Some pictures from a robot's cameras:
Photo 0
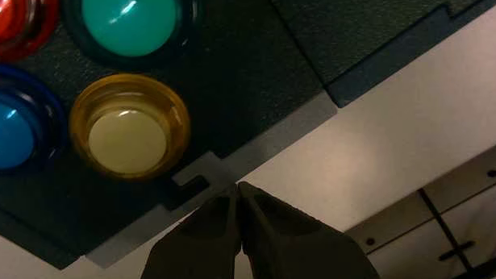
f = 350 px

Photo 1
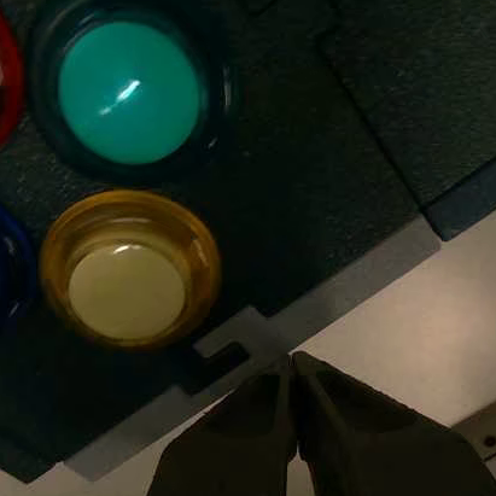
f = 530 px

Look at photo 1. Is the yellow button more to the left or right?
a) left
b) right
a) left

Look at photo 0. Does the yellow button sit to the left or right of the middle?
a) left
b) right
a) left

